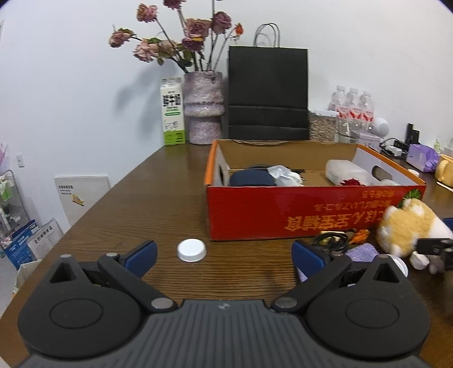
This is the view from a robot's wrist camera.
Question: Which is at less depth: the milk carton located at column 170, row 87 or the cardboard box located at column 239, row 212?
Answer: the cardboard box

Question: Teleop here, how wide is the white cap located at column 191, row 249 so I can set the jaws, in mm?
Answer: 32 millimeters

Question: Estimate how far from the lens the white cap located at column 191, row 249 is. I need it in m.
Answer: 0.221 meters

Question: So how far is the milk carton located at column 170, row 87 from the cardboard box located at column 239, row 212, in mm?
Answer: 574 millimeters

